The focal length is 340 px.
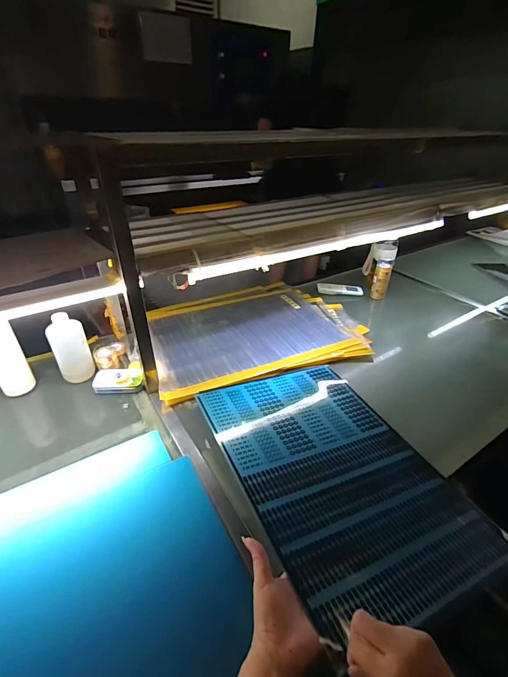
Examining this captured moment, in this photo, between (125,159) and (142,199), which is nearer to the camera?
(125,159)

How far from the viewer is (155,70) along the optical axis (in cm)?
194.2

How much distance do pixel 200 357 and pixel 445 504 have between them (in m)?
0.609

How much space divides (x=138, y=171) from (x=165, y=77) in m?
0.667

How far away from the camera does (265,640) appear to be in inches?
14.45

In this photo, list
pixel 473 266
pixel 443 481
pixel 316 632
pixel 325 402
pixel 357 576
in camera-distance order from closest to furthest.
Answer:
pixel 316 632, pixel 357 576, pixel 443 481, pixel 325 402, pixel 473 266

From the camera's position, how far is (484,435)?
711 millimetres

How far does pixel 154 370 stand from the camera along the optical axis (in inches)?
30.54

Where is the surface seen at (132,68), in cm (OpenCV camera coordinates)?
(-67.3, -150.3, 189.4)

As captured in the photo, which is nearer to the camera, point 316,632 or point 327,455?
point 316,632

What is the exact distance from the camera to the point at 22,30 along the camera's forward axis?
1.673 meters

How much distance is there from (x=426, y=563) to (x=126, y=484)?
50.1 cm

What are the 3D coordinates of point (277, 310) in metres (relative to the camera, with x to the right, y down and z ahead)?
(0.074, -0.089, 1.090)

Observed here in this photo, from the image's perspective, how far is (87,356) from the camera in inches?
31.46

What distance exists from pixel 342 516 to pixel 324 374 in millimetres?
372

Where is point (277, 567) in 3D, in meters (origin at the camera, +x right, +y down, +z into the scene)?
(0.032, 0.311, 0.462)

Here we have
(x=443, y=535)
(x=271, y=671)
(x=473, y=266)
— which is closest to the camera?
(x=271, y=671)

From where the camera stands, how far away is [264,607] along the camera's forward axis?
387 mm

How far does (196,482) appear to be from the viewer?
0.609 m

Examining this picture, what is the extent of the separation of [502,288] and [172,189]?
1.764m

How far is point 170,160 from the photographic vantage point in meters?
1.854

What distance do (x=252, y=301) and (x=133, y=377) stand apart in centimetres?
49.4

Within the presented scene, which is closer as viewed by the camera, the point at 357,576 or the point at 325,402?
the point at 357,576
